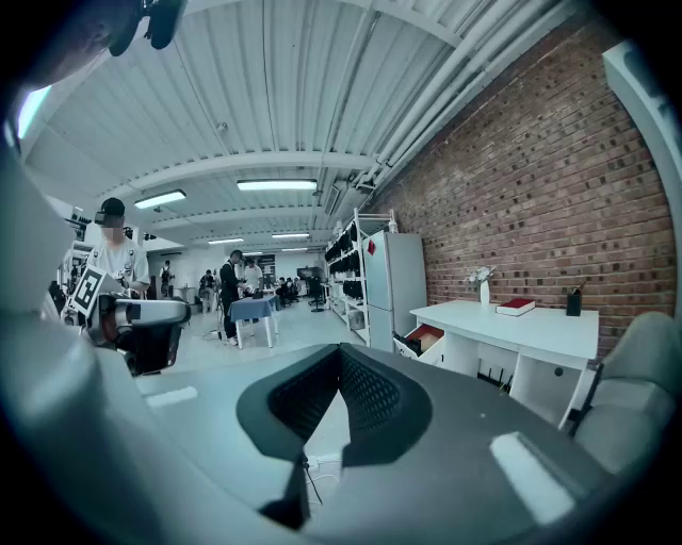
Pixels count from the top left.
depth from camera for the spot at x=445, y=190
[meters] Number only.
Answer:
1.42
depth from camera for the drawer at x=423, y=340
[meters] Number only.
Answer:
1.18
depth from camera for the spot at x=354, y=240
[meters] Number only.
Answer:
2.26
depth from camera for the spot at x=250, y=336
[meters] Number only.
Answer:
2.86
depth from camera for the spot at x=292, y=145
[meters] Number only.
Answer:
1.92
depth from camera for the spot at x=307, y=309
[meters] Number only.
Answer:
5.52
